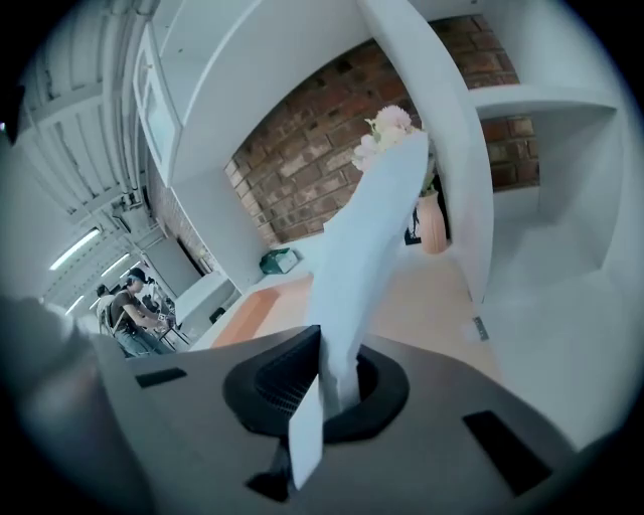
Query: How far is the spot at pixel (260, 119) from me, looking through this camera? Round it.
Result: 36 cm
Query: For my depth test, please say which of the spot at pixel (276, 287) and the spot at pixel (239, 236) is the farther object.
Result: The spot at pixel (239, 236)
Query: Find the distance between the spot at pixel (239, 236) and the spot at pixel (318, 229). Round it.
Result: 33 cm
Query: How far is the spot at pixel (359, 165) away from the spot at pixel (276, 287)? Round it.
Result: 35 cm
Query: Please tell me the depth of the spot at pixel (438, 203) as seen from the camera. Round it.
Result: 27 cm
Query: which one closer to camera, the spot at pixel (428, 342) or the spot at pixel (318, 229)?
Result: The spot at pixel (428, 342)
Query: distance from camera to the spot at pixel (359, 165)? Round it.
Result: 26 cm
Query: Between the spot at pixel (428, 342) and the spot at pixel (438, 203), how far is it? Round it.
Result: 27 cm
